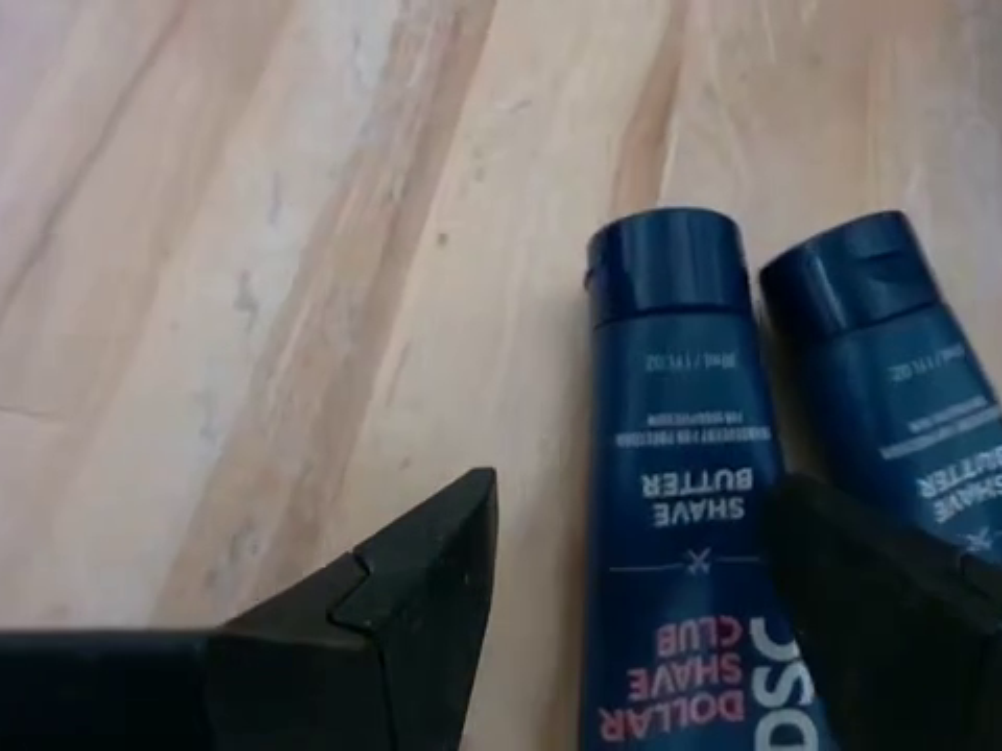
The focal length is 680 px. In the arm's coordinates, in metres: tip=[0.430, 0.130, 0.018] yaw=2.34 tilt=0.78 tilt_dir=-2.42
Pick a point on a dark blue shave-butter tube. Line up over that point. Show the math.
Dark blue shave-butter tube: at (919, 445)
Spot straight below the gripper: (629, 492)
Offset right in the picture ≈ 0.049 m
Offset up in the picture ≈ 0.009 m
Picture right, in the arm's axes = (cos(yaw), sin(yaw)) = (cos(2.34), sin(2.34)) = (-0.696, 0.718)
Picture up, in the arm's axes = (-sin(yaw), cos(yaw)) = (-0.718, -0.696)
Move = offset right · picture right + offset up · picture up = 0.049 · (-0.696, 0.718) + 0.009 · (-0.718, -0.696) = (-0.041, 0.029) m
Target = tip + move = (0.430, 0.130) + (-0.041, 0.029) = (0.389, 0.159) m
Distance to move = √((-0.041)² + 0.029²) = 0.050 m
Lined up to begin with (within 0.02 m)? 0.050 ≥ 0.02, so no
